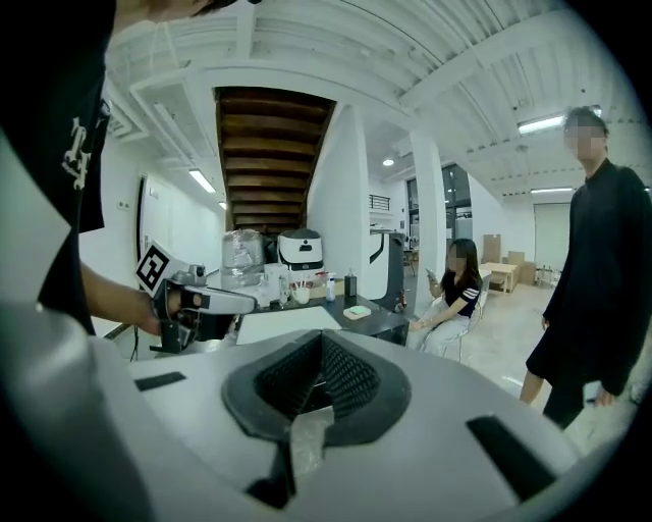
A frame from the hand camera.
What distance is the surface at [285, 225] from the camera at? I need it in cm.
286.5 centimeters.
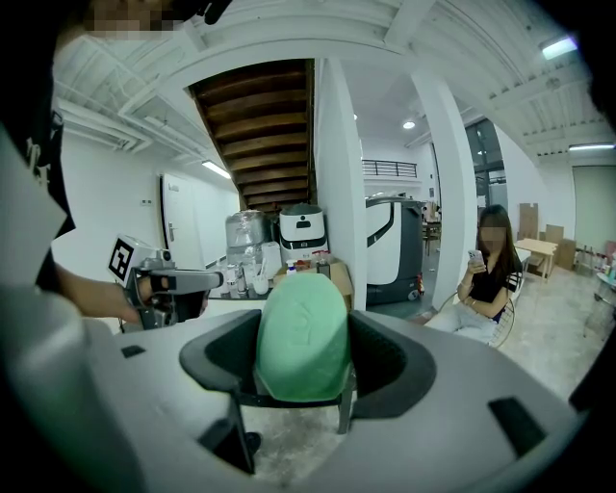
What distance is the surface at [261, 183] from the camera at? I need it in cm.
235.3 centimeters.
